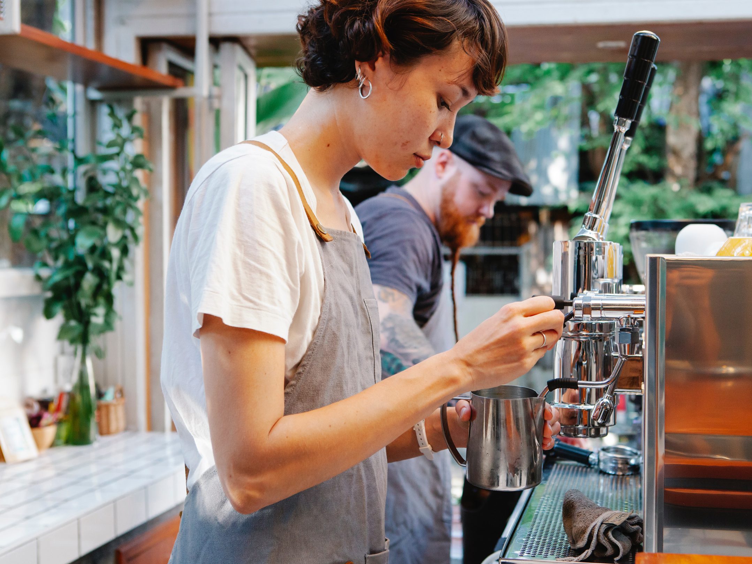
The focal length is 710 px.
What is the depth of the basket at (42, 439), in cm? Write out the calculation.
Edges: (31, 431), (57, 426)
Physical span ≈ 7.5 cm
Apparent span = sqrt((57 - 31)^2 + (431 - 426)^2) = 26 px
Depth = focal length * physical span / apparent span = 710 * 7.5 / 26 = 204.8 cm
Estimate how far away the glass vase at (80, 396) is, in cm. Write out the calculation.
Edges: (81, 349), (80, 444)
Physical span ≈ 28.4 cm
Apparent span = sqrt((81 - 80)^2 + (444 - 349)^2) = 95 px
Depth = focal length * physical span / apparent span = 710 * 28.4 / 95 = 212.3 cm
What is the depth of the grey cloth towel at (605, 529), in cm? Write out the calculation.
Edges: (563, 523), (643, 523)
Physical span ≈ 9.9 cm
Apparent span = 643 - 563 = 80 px
Depth = focal length * physical span / apparent span = 710 * 9.9 / 80 = 87.9 cm
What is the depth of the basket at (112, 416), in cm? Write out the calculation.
Edges: (112, 399), (112, 434)
Physical span ≈ 11.2 cm
Apparent span = 434 - 399 = 35 px
Depth = focal length * physical span / apparent span = 710 * 11.2 / 35 = 227.2 cm
